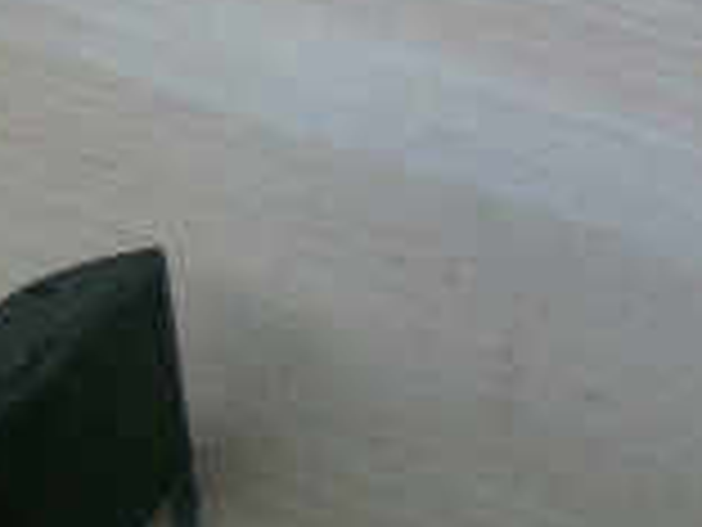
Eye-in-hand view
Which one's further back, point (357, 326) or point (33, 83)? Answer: point (33, 83)
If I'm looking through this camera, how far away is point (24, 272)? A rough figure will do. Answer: 119 millimetres
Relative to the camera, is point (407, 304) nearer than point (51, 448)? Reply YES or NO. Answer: NO
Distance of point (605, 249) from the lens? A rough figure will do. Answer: 106 millimetres
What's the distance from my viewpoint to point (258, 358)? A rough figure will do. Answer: 109 millimetres
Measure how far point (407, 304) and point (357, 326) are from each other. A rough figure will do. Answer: 6 millimetres
